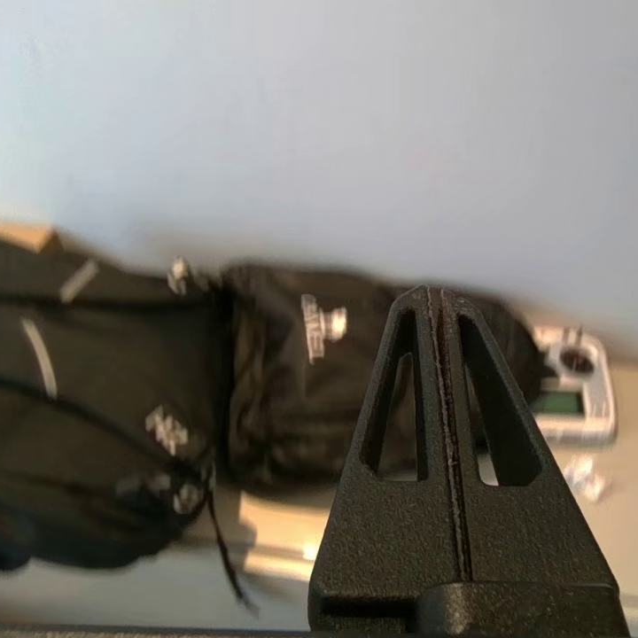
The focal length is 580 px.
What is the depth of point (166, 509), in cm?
50.9
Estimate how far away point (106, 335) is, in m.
0.56
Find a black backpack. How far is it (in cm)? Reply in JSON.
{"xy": [26, 369], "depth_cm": 49.1}
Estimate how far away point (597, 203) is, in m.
0.65
